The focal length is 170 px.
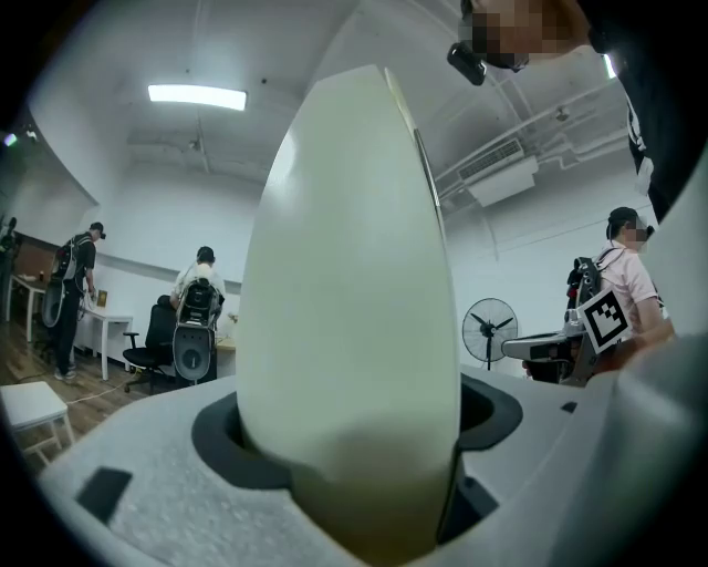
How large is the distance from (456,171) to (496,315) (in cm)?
204.5

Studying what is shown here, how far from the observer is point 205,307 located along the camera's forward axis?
43.64 inches

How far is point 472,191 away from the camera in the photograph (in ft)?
6.072

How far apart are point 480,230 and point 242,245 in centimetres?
352.0

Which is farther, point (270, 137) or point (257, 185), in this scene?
point (257, 185)

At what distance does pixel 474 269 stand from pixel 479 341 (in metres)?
1.122

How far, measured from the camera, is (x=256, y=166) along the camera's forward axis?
1791mm

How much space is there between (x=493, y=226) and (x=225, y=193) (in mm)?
4035

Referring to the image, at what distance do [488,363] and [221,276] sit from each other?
348.1cm

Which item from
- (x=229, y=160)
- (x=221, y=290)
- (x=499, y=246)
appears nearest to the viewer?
(x=221, y=290)

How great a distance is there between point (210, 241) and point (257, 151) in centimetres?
141.4

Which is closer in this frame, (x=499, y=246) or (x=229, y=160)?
(x=229, y=160)

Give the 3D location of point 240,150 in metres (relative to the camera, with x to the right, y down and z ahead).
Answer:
(-1.649, -1.880, 1.701)

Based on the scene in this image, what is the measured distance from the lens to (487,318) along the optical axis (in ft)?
5.659

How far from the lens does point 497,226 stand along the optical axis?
2.008 m

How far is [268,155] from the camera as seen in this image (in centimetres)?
187.9

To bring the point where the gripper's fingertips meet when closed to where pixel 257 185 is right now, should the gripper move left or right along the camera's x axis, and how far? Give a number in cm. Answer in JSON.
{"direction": "left", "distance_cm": 156.5}

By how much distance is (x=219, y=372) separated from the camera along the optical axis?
162.6 centimetres

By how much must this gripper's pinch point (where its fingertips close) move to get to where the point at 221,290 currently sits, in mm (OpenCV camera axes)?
(-1291, 20, 1221)

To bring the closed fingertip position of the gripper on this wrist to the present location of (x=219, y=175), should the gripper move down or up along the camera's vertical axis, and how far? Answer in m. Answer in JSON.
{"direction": "up", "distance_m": 1.697}

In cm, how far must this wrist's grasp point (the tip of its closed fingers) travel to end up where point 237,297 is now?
239.1

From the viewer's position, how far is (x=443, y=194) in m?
2.309

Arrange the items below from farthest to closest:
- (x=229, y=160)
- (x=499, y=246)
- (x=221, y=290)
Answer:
(x=499, y=246) > (x=229, y=160) > (x=221, y=290)

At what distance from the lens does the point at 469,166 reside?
64.30 inches

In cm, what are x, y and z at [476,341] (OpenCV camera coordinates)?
(143.4, 71.0, 171.3)

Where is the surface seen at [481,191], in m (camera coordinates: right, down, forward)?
(1.702, -1.261, 1.809)
